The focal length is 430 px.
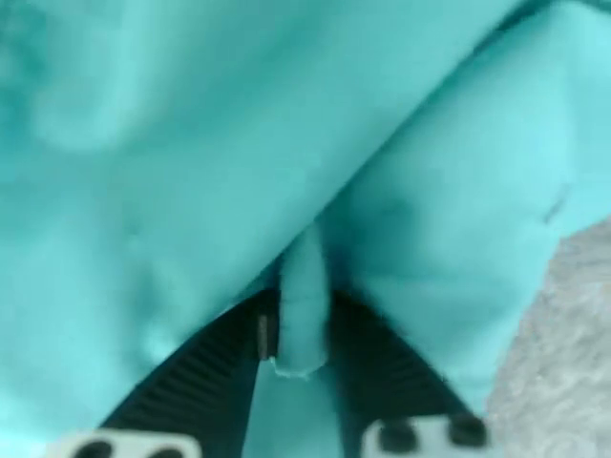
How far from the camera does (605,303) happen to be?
13.7 centimetres

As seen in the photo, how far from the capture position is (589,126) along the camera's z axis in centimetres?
9.9

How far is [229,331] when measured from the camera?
4.37 inches

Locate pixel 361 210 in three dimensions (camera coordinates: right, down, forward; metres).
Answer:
(0.016, -0.005, 0.118)

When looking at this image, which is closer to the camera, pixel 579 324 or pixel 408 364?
pixel 408 364

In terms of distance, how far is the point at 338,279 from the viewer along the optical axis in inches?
4.98

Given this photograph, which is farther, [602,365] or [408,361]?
[602,365]

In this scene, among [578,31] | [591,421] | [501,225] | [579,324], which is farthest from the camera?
[591,421]

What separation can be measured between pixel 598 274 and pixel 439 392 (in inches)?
3.03

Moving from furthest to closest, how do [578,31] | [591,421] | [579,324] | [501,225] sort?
1. [591,421]
2. [579,324]
3. [501,225]
4. [578,31]

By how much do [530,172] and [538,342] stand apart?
6.9cm

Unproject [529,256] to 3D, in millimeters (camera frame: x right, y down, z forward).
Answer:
(63, 7, 122)

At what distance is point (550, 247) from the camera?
0.399 feet

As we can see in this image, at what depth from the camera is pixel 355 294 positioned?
4.99 inches

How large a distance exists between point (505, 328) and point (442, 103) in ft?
0.248

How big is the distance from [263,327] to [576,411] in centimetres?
13.3

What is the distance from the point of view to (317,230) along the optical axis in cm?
11.9

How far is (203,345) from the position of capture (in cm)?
10.5

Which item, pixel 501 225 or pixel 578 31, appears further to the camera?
pixel 501 225

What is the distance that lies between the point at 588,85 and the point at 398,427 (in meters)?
0.084

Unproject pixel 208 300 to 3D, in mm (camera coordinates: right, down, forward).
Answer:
(-29, 21, 130)

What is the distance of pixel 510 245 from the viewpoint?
0.394 feet

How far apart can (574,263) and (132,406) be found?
0.408ft
